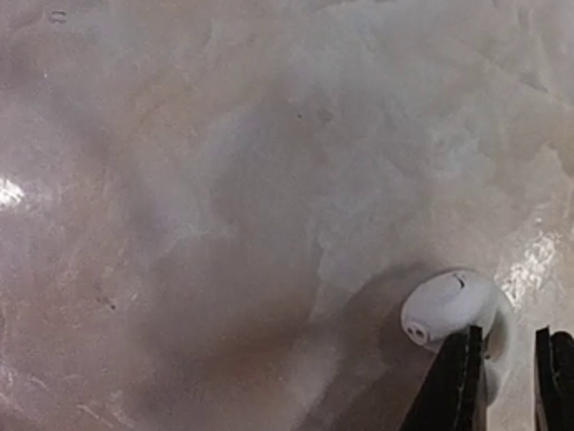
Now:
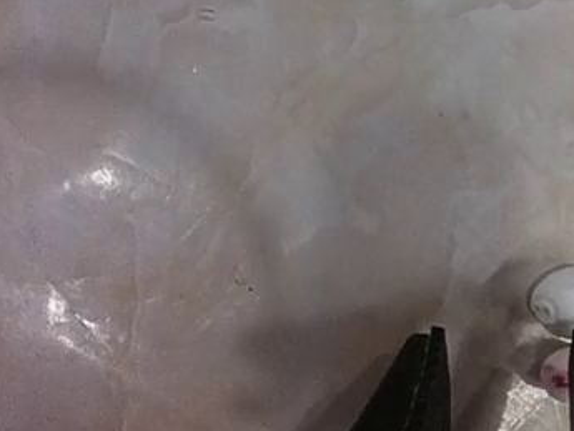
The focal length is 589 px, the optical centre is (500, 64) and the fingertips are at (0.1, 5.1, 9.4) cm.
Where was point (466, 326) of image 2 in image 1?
[338, 339]
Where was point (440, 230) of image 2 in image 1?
[304, 238]
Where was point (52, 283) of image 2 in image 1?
out of view
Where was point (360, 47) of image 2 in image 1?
[215, 46]
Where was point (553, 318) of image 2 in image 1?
[427, 329]
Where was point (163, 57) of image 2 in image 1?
[15, 63]
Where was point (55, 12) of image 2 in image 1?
out of view
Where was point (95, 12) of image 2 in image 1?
out of view
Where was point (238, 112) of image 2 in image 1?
[90, 118]
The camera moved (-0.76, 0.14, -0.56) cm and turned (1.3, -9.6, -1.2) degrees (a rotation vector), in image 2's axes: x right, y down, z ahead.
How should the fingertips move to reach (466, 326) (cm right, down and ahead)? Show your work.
In image 1: (338, 339)
Lens distortion: too large to triangulate
Estimated depth ~ 10.5 cm
Right of the camera ~ -0.6 cm
Down from the camera ~ 5.0 cm
Offset = (right, down, depth) - fingertips = (-0.6, 5.0, 10.5) - (0.1, 5.1, 9.4) = (-0.7, -0.1, 1.1) cm
Between the fingers? maybe
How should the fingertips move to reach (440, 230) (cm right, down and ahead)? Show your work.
In image 1: (304, 238)
Lens distortion: too large to triangulate
Estimated depth ~ 10.9 cm
Right of the camera ~ -1.2 cm
Down from the camera ~ 3.2 cm
Offset = (right, down, depth) - fingertips = (-1.2, 3.2, 10.9) - (0.1, 5.1, 9.4) = (-1.3, -1.9, 1.5) cm
Between the fingers? no
